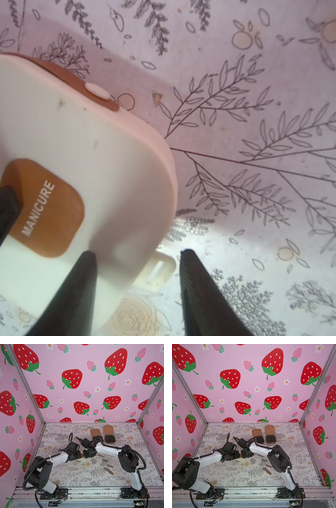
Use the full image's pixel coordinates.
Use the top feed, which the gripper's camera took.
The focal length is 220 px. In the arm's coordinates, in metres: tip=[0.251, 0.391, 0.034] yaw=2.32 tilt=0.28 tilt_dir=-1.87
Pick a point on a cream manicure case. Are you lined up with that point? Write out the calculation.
Cream manicure case: at (49, 140)
Where the gripper would land: (139, 262)
Gap right in the image ≈ -0.037 m
Gap up in the image ≈ 0.052 m
Image right, in the arm's axes = (cos(yaw), sin(yaw)) = (cos(2.32), sin(2.32)) = (-0.681, 0.732)
Image up, in the arm's axes = (-sin(yaw), cos(yaw)) = (-0.732, -0.681)
Move = gap right * image right + gap up * image up = -0.037 * (-0.681, 0.732) + 0.052 * (-0.732, -0.681) = (-0.013, -0.062) m
New position = tip + move = (0.251, 0.391) + (-0.013, -0.062) = (0.238, 0.329) m
Distance to move = sqrt((-0.013)^2 + (-0.062)^2) = 0.063 m
Lined up (within 0.02 m)? 0.063 >= 0.02, so no
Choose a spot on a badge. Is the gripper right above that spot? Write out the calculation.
Badge: at (47, 216)
Where the gripper would land: (139, 262)
Gap right in the image ≈ -0.042 m
Gap up in the image ≈ 0.018 m
Image right, in the arm's axes = (cos(yaw), sin(yaw)) = (cos(2.32), sin(2.32)) = (-0.681, 0.732)
Image up, in the arm's axes = (-sin(yaw), cos(yaw)) = (-0.732, -0.681)
Move = gap right * image right + gap up * image up = -0.042 * (-0.681, 0.732) + 0.018 * (-0.732, -0.681) = (0.015, -0.043) m
New position = tip + move = (0.251, 0.391) + (0.015, -0.043) = (0.266, 0.348) m
Distance to move = sqrt(0.015^2 + (-0.043)^2) = 0.046 m
Lined up (within 0.02 m)? 0.046 >= 0.02, so no
